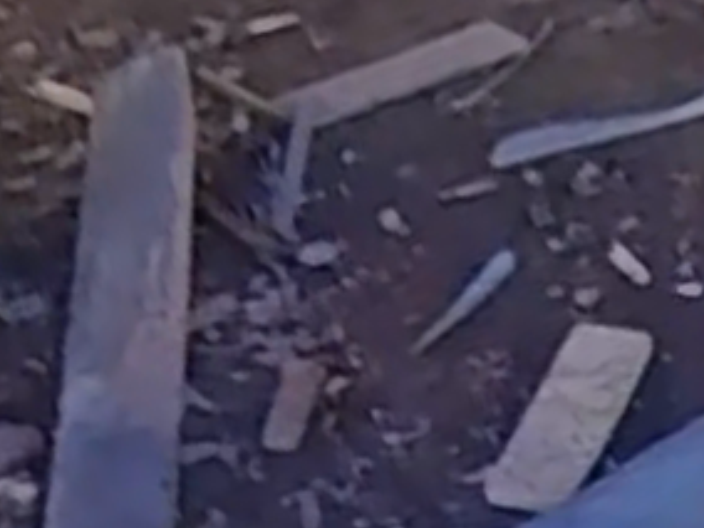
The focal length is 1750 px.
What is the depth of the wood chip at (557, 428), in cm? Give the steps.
Edges: (624, 327), (516, 510)
True size ≈ 9.2 cm
Size in the image = √((624 - 516)² + (510 - 327)²) = 212 px
Depth = focal length × true size / size in the image = 1750 × 9.2 / 212 = 75.9 cm
